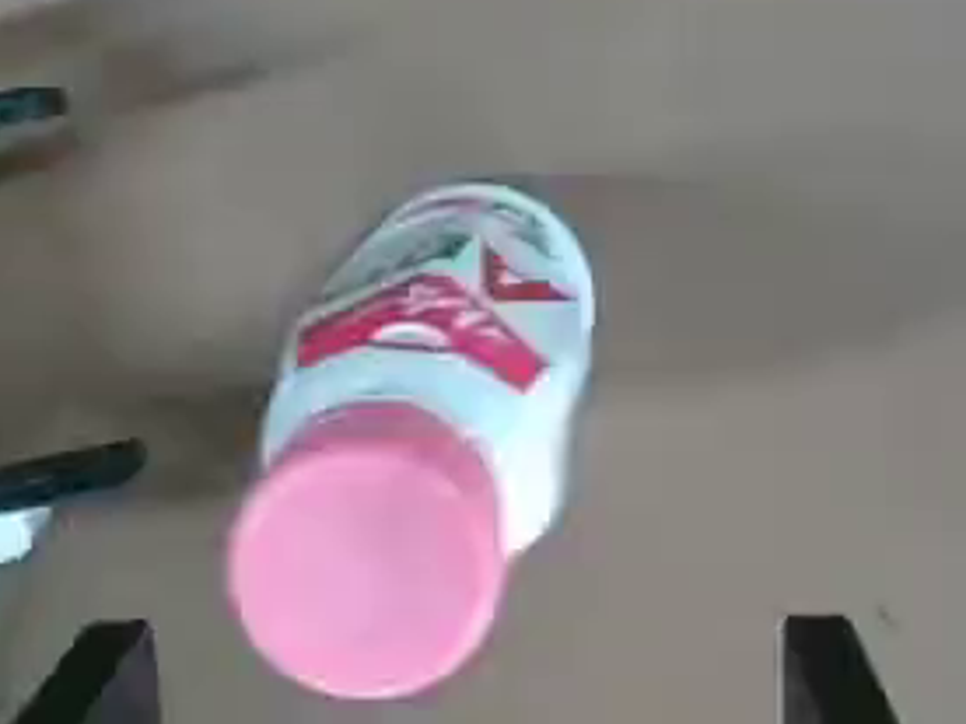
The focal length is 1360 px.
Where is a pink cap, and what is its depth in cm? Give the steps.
Location: (365, 540)
Edge pixels: (367, 403), (367, 697)
Size in the image = 697 − 403 = 294 px
Real size ≈ 4.2 cm
Distance from the camera = focal length × real size ÷ size in the image = 1360 × 4.2 ÷ 294 = 19.4 cm
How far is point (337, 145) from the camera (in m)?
0.389
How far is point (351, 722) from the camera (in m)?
0.410
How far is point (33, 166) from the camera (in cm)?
39.3
